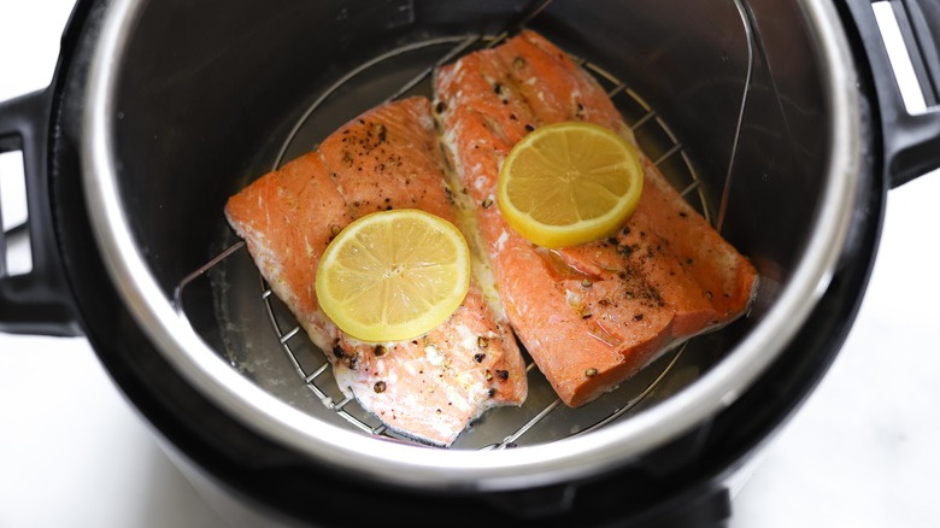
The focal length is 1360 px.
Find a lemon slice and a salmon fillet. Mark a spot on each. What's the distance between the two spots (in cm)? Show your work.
Lemon slice: at (393, 275), depth ≈ 51.3 cm
Salmon fillet: at (598, 277), depth ≈ 52.3 cm
Difference across the image ≈ 7.8 cm
Depth difference = 52.3 − 51.3 = 1.0 cm
Straight-line distance = √(difference across the image² + depth difference²) = √(7.8² + 1.0²) = 7.9 cm
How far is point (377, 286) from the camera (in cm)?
51.1
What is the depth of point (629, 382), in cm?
53.4
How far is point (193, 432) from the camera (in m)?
0.417
